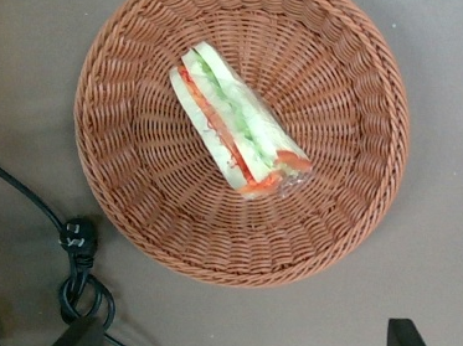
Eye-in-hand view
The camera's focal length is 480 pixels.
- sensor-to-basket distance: 41.6 centimeters.
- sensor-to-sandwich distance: 36.5 centimeters.
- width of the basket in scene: 28.6 centimeters.
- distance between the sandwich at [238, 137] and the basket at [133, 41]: 13.9 centimeters.
